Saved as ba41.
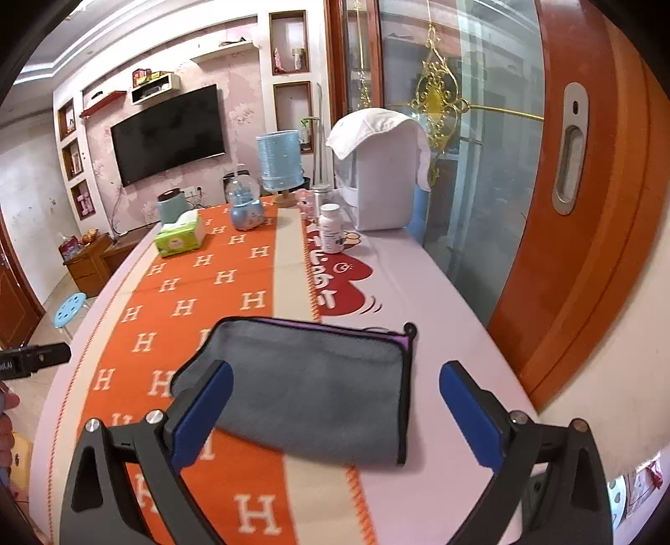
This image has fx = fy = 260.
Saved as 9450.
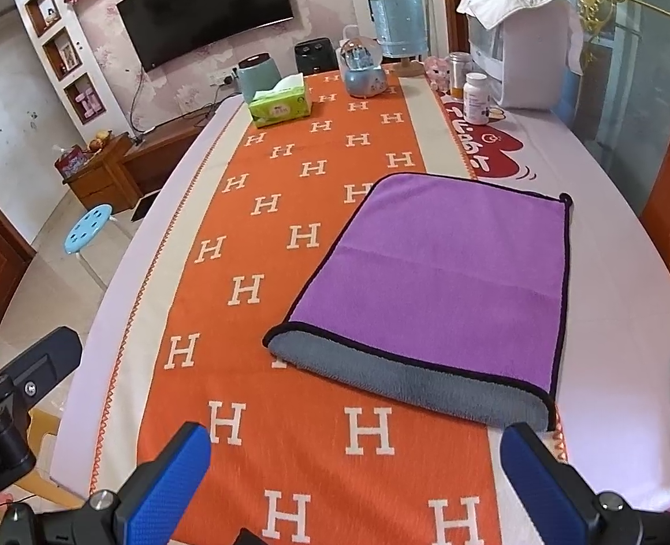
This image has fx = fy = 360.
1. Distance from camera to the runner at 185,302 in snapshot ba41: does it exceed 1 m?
No.
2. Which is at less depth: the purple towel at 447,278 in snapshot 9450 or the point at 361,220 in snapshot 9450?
purple towel at 447,278 in snapshot 9450
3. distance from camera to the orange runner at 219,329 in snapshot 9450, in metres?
0.415
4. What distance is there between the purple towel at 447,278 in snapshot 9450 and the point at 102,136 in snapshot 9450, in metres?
2.814
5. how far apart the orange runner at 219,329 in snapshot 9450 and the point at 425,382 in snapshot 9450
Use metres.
0.253
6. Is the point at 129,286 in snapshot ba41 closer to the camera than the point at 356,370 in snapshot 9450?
No.
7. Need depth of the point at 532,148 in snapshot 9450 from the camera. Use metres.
0.548
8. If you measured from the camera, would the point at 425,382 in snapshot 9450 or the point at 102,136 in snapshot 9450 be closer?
point at 425,382 in snapshot 9450
